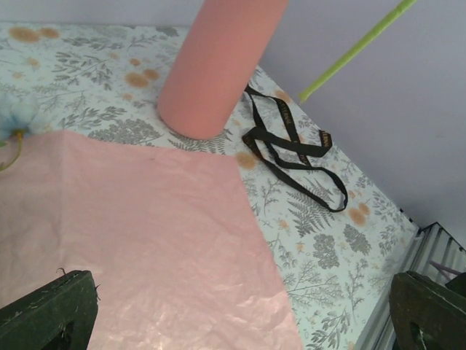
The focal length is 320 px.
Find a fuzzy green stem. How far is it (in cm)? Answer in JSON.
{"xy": [1, 167], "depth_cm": 34.4}
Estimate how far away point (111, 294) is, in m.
0.325
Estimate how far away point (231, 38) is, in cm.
40.5
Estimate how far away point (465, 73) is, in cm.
62.1
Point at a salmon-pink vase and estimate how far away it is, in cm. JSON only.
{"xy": [235, 23], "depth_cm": 39.3}
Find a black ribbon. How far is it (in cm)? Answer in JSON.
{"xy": [258, 134], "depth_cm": 61.4}
